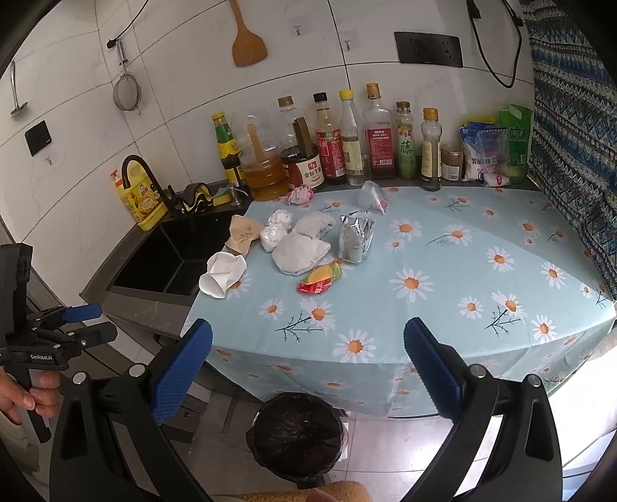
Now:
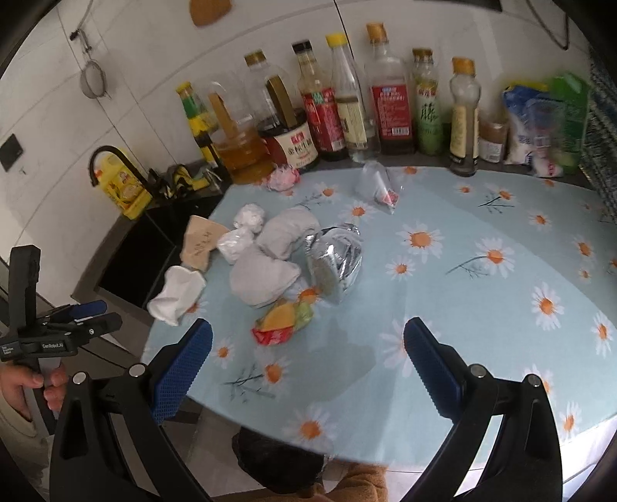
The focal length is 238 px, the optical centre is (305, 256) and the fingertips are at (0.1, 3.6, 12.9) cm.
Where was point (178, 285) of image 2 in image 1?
[228, 264]
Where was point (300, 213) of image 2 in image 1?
[321, 214]
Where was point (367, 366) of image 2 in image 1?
[385, 300]
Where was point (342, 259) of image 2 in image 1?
[362, 230]
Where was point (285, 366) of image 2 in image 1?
[327, 308]
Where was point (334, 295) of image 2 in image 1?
[356, 257]
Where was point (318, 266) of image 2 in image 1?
[348, 233]
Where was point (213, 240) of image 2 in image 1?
[254, 232]
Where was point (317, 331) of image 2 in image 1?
[346, 283]
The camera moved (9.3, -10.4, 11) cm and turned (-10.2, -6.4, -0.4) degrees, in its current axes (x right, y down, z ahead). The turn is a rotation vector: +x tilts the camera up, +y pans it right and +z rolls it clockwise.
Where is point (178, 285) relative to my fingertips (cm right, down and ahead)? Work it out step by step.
Match in image 1: (228, 264)
Lens distortion: too large to triangulate
Estimated depth ≈ 31.3 cm
Right of the camera ≈ -18.7 cm
Down from the camera ≈ 4.4 cm
From the fingertips = (right, down, depth) - fingertips = (-18.7, 4.4, 31.3) - (0.1, 3.6, 12.9) = (-18.8, 0.8, 18.4) cm
If I closed now, would that point be between the fingertips? no
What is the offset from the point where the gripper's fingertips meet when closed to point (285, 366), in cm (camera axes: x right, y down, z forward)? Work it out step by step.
Match in image 1: (327, 308)
Lens distortion: too large to triangulate
Estimated depth ≈ 23.9 cm
Right of the camera ≈ -2.2 cm
Down from the camera ≈ 12.0 cm
From the fingertips = (right, down, depth) - fingertips = (-2.2, 12.0, 23.9) - (0.1, 3.6, 12.9) = (-2.3, 8.4, 11.0) cm
If I closed now, would that point be between the fingertips? no
